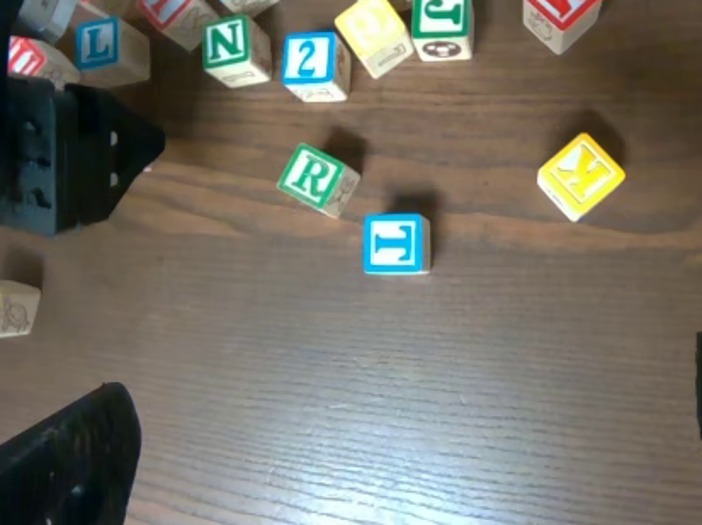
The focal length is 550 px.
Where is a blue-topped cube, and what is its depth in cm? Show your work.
Location: (395, 233)
Opposite edges: (362, 244), (430, 244)
Span in pixels = 430 − 362 = 68 px
Actual span ≈ 3.5 cm
Distance = focal length × actual span ÷ span in pixels = 550 × 3.5 ÷ 68 = 28.3 cm
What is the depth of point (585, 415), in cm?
28.1
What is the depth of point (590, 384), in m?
0.283
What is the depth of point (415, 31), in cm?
29.4
